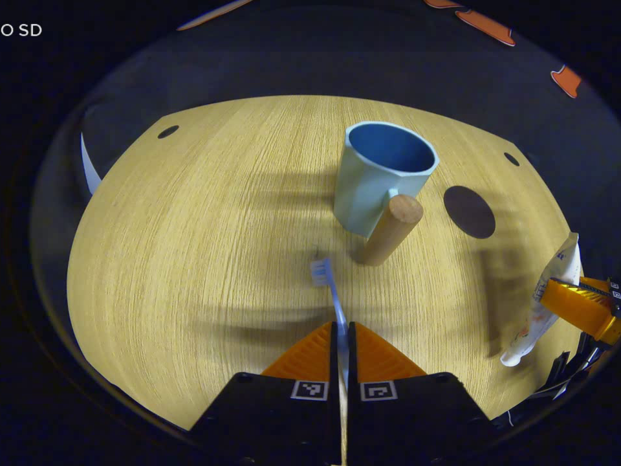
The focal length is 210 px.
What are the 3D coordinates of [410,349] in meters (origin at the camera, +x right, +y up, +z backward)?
(0.092, -0.129, -0.153)

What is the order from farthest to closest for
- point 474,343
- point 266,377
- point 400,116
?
point 400,116, point 474,343, point 266,377

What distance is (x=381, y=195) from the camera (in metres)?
0.15

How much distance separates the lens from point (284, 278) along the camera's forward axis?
19.9 cm

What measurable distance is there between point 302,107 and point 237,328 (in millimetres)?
479

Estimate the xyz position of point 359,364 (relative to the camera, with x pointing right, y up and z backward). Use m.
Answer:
(0.022, -0.075, -0.082)

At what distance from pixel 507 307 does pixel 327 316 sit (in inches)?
9.29

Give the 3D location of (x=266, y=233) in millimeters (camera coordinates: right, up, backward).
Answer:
(-49, -1, -227)

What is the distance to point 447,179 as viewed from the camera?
0.895 ft

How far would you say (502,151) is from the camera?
0.36 meters

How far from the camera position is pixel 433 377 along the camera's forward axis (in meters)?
0.06

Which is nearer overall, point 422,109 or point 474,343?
point 474,343

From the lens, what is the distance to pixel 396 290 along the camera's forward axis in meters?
0.19

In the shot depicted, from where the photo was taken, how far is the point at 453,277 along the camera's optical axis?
0.627ft

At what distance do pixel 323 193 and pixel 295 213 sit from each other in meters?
0.05

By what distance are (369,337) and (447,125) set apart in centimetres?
57.5

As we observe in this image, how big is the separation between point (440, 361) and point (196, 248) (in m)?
0.31

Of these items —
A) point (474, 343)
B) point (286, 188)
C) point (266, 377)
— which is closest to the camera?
point (266, 377)

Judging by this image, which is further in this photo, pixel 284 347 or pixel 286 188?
pixel 286 188

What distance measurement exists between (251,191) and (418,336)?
0.28 m

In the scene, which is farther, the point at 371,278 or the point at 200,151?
the point at 200,151

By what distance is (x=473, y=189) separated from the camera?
0.869 ft

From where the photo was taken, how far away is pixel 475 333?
0.15 metres
